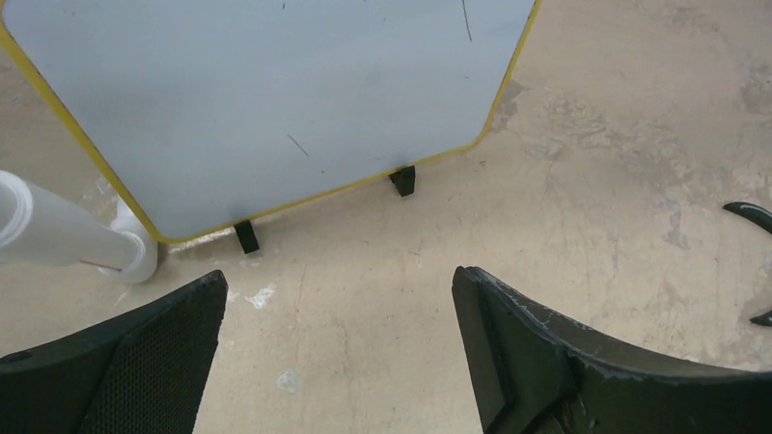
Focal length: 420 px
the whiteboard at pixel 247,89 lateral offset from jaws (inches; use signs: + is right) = -2.4
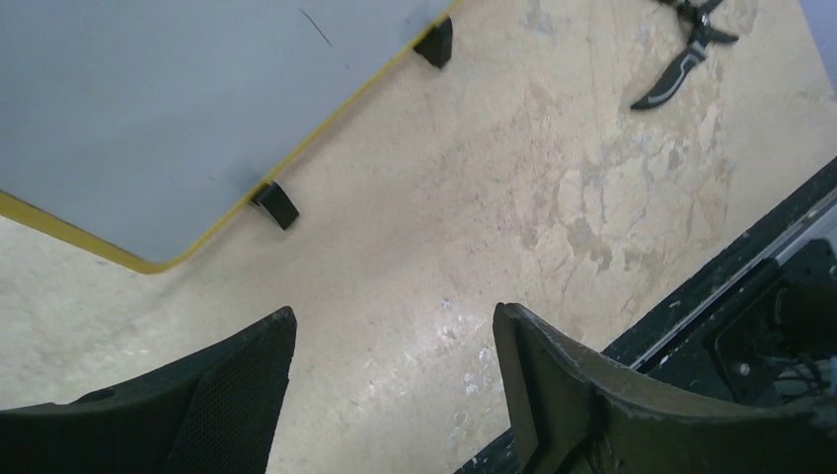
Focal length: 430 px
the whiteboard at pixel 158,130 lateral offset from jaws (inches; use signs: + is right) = -3.6
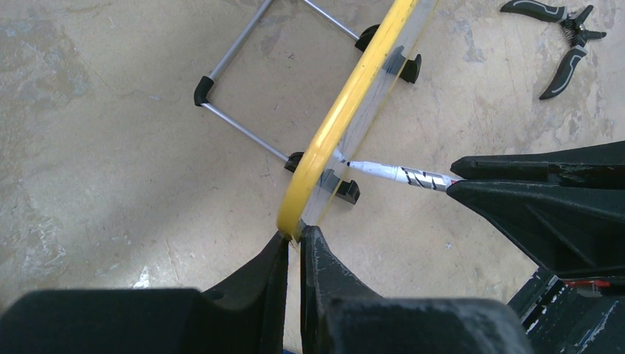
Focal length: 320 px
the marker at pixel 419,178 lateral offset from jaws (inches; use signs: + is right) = 2.6
